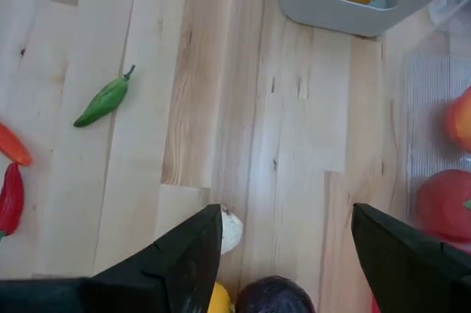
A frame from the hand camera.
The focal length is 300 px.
<question>Which side edge of the image is the red pepper at (8, 202) not nearer to than the white garlic, right or left?</question>
<answer>Right.</answer>
<question>Of the green chilli and the red pepper at (8, 202), how many sit further right in the photo than the red pepper at (8, 202): one or none?</question>
<answer>One.</answer>
<question>Calling sorted(objects, key=lambda o: o.y) on pixel coordinates with y pointing down, which is first, the white garlic or the yellow fruit at (217, 308)?</question>
<answer>The white garlic.</answer>
<question>Picture a shutter sliding up over the image from the bottom. Which gets covered first: the red pepper at (8, 202) or the yellow fruit at (217, 308)?</question>
<answer>The yellow fruit.</answer>
